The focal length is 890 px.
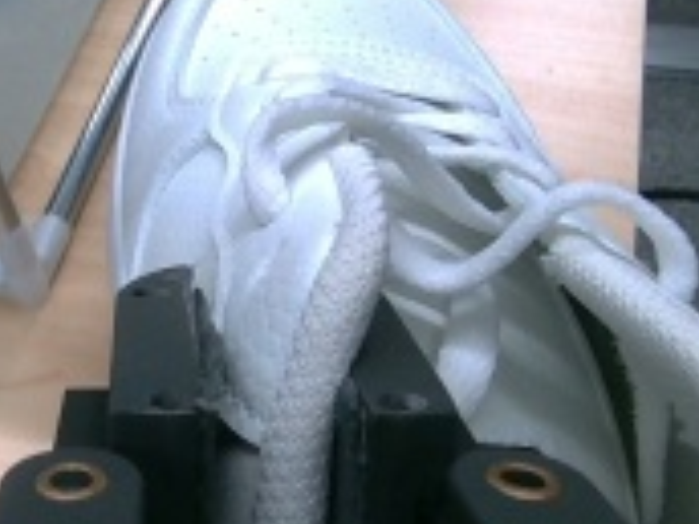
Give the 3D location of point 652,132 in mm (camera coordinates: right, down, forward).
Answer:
(363, -159, 1192)

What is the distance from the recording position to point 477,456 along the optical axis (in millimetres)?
78

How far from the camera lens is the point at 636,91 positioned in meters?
0.312

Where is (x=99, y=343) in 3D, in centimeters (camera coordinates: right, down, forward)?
(-7.3, 2.4, 24.9)

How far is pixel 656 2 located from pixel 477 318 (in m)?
1.278

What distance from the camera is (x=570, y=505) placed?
0.237 ft

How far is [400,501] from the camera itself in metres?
0.080

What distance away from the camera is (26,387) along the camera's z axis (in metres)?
0.240

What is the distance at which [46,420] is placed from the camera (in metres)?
0.234

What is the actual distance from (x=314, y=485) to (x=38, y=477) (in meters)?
0.028

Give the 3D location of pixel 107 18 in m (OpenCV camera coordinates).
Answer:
(-0.092, -0.093, 0.329)

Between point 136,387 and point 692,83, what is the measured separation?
126.4 centimetres

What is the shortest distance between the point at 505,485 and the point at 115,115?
248 mm

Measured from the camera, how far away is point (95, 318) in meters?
0.254

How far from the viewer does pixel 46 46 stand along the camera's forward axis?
31.7 centimetres

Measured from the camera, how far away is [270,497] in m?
0.086

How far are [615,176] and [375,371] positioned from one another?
0.722 ft

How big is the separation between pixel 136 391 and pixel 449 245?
80 millimetres
